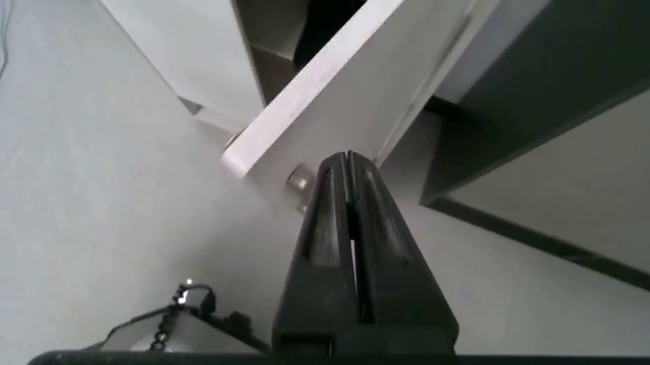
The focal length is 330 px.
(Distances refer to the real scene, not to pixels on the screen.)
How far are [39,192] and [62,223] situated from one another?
0.417ft

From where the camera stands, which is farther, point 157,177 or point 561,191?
point 157,177

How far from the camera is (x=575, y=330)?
0.90 m

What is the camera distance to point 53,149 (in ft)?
3.39

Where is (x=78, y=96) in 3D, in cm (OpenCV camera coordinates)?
(-77.7, -27.0, 106.0)

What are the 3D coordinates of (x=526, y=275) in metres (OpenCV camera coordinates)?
(0.575, 0.266, 0.933)

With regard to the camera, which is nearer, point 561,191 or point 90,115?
point 561,191

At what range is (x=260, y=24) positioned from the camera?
26.87 inches

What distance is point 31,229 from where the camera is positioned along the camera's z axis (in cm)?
99.4

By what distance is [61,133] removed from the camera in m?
1.04

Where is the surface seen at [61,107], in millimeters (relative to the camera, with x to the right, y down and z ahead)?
(-827, -233, 1054)

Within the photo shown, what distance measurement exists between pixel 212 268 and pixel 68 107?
2.268 ft

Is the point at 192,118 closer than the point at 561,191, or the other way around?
the point at 561,191

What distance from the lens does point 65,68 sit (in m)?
1.08

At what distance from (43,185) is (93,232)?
0.739 ft

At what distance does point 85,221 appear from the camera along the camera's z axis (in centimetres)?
99.6

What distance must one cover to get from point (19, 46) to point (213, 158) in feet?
2.56

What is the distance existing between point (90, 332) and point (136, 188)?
0.43 metres

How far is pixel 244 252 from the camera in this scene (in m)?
0.97

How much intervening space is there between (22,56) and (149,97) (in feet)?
1.54

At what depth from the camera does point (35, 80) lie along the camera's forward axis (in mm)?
1077
